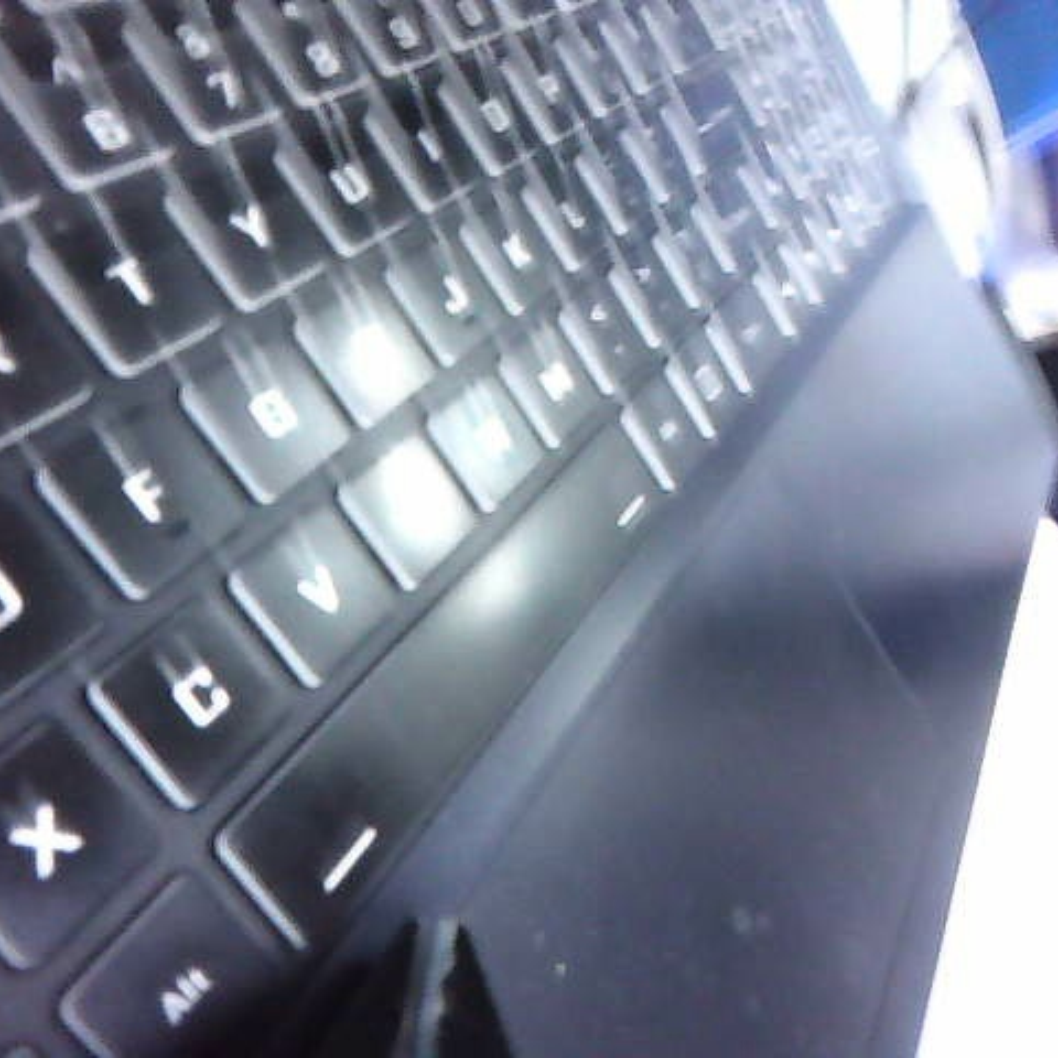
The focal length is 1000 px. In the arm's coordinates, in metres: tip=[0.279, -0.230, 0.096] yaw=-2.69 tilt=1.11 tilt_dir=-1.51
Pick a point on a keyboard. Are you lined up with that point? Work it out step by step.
Keyboard: pixel (272, 353)
Spot straight below the gripper: (367, 939)
Offset right in the picture ≈ -0.023 m
Offset up in the picture ≈ 0.058 m
Picture right, in the arm's axes = (cos(yaw), sin(yaw)) = (cos(-2.69), sin(-2.69)) = (-0.900, -0.436)
Picture up, in the arm's axes = (-sin(yaw), cos(yaw)) = (0.436, -0.900)
Move = offset right · picture right + offset up · picture up = -0.023 · (-0.900, -0.436) + 0.058 · (0.436, -0.900) = (0.046, -0.042) m
Target = tip + move = (0.279, -0.230) + (0.046, -0.042) = (0.325, -0.272) m
Distance to move = √(0.046² + (-0.042)²) = 0.062 m
Lined up (within 0.02 m)? 0.062 ≥ 0.02, so no
